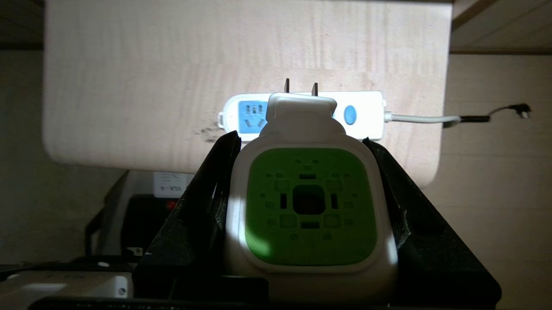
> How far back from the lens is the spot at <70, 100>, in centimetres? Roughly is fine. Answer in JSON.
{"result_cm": 39}
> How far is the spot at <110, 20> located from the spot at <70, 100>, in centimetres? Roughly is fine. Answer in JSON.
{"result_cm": 13}
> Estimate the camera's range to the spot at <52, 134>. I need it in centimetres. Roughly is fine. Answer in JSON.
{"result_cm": 38}
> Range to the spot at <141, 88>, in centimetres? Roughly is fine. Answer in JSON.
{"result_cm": 38}
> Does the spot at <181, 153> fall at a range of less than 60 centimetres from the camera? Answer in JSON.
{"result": true}
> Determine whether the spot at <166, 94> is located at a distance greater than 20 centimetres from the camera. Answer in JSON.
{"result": true}
